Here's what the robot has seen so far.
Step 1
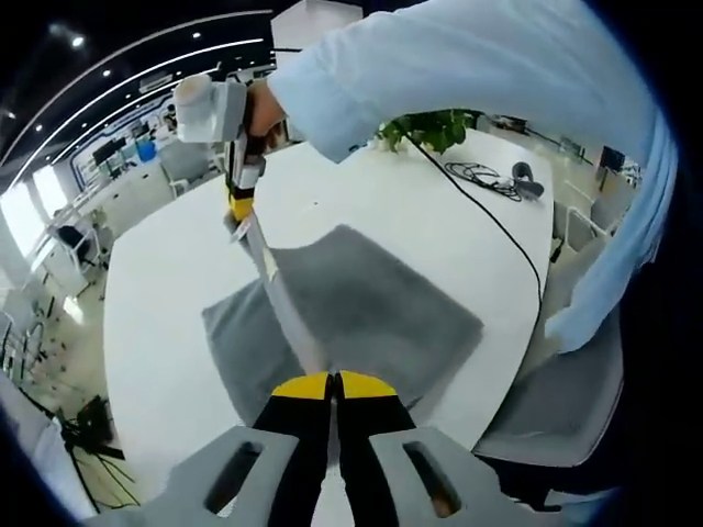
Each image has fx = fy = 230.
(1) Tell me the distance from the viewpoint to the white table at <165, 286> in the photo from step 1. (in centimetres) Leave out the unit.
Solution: 43.2
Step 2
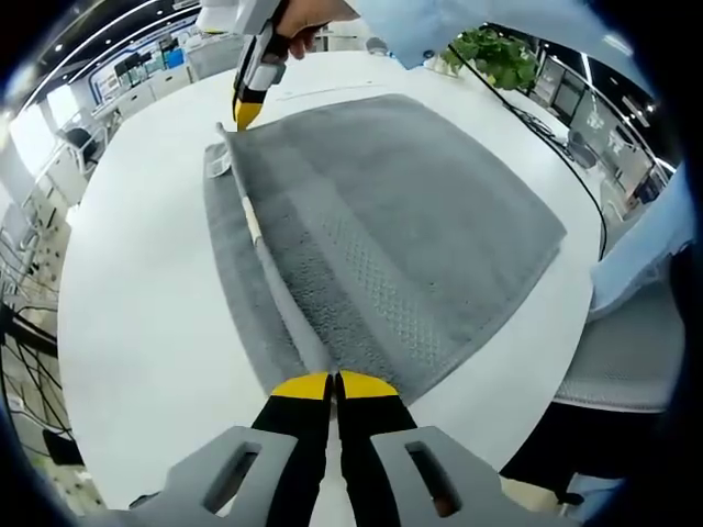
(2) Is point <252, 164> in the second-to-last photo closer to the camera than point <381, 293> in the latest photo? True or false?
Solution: false
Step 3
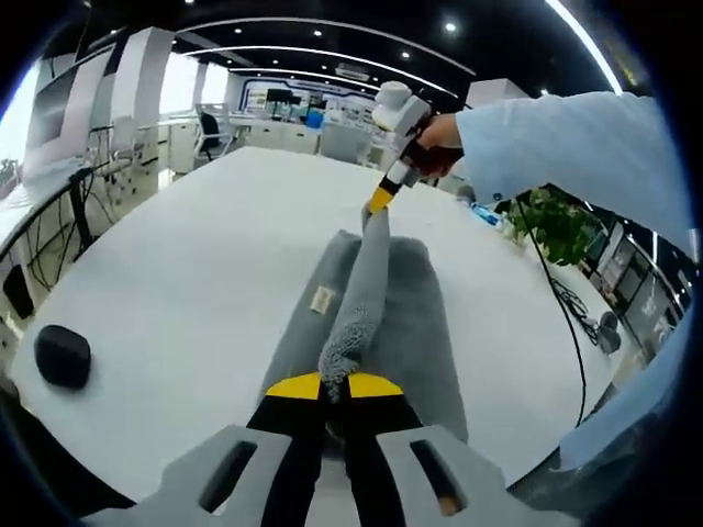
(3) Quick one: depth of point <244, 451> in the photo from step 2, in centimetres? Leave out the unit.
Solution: 4.8
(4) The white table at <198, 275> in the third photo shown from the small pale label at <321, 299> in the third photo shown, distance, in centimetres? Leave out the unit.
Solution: 15.6
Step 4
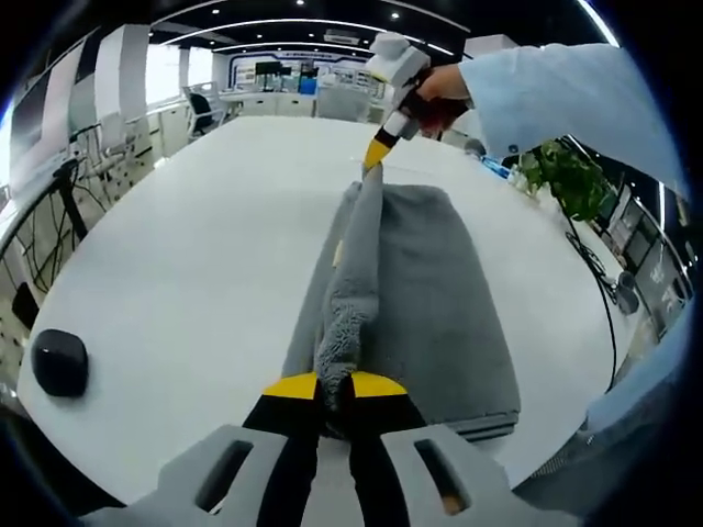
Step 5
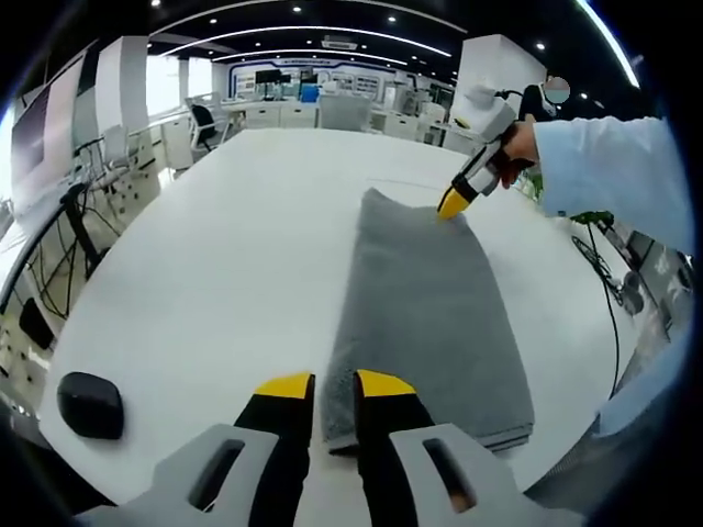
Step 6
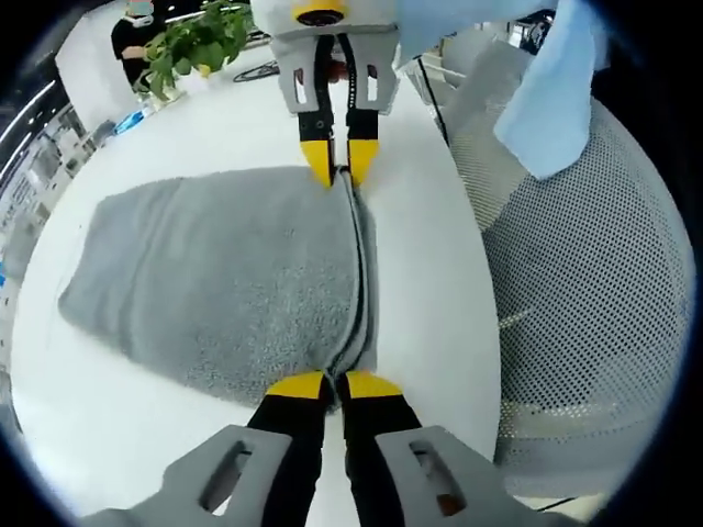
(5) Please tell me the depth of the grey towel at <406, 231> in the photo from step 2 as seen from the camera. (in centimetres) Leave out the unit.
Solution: 18.8
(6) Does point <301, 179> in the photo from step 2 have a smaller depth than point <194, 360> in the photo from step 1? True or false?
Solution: true
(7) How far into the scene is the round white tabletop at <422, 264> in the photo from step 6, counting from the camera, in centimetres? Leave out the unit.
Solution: 15.7
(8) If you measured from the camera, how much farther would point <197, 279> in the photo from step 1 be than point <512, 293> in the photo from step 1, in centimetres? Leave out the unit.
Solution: 7.7
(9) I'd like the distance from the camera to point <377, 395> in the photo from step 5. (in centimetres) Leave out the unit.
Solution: 8.4
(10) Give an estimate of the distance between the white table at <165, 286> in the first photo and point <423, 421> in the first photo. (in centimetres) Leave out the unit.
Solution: 58.0
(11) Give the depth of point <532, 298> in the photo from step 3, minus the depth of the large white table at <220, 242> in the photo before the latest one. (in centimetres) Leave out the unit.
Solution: 16.4
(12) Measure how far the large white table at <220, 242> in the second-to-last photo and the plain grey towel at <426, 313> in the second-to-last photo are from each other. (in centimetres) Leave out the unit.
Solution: 26.1
